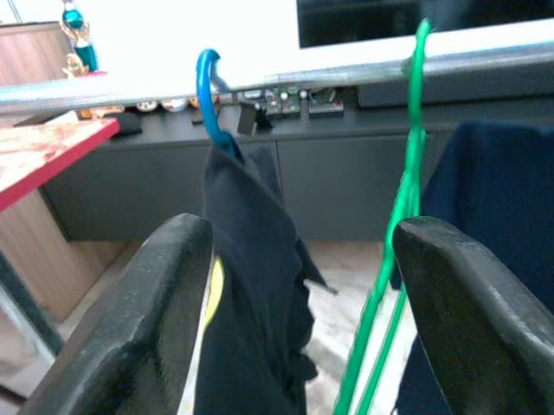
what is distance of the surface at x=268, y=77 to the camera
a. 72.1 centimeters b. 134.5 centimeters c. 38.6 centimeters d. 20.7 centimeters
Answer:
d
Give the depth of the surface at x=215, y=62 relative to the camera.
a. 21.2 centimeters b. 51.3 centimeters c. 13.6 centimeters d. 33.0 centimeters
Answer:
a
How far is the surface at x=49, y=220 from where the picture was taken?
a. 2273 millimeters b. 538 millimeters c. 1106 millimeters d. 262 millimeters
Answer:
c
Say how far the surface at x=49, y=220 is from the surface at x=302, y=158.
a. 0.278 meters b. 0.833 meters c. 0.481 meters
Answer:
b
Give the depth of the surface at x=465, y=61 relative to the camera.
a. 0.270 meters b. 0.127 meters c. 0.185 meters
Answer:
c
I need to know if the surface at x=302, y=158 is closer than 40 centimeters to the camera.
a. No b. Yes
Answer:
a
